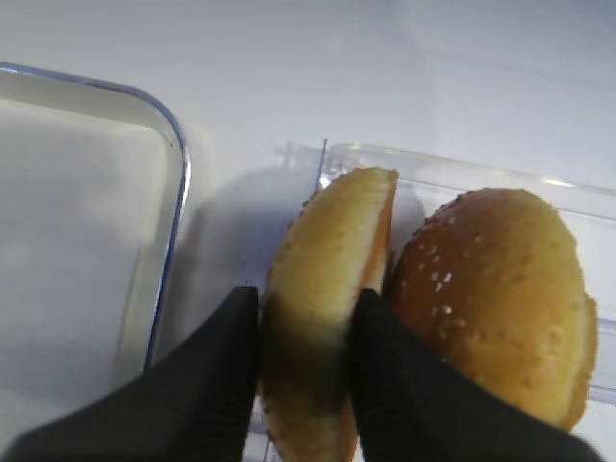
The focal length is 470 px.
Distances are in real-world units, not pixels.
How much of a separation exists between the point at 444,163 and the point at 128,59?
144 mm

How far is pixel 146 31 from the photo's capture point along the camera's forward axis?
20.6 cm

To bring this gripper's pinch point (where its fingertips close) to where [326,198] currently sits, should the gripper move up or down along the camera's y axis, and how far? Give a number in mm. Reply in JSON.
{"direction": "up", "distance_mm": 30}

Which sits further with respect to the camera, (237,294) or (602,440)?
(602,440)

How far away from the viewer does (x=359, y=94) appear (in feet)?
0.670

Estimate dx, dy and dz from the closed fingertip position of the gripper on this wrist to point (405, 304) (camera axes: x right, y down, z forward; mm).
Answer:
(27, 0, 12)

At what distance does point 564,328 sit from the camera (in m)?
0.103

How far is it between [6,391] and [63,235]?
0.236 feet

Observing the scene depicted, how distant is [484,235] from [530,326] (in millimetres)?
26

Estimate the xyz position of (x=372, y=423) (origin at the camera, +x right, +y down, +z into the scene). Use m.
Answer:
(0.012, 0.040, 0.092)

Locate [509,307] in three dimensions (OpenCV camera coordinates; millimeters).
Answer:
(45, 21, 108)

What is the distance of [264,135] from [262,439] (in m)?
0.132

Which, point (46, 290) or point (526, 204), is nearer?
point (526, 204)

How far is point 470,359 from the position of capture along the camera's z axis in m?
0.110

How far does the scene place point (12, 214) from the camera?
0.675 ft

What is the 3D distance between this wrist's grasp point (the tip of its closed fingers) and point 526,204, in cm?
6.5

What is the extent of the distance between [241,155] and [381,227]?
101 mm

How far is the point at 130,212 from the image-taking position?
0.205 metres

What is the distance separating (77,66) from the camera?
0.207m

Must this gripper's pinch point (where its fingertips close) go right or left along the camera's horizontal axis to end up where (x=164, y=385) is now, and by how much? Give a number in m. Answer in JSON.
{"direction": "left", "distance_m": 0.022}

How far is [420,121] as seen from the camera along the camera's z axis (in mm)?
204

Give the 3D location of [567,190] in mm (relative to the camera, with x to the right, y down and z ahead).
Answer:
(109, -11, 202)

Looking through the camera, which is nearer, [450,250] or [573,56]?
[450,250]

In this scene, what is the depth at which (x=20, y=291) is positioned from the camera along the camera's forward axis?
205 mm

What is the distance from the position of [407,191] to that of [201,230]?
0.091 meters
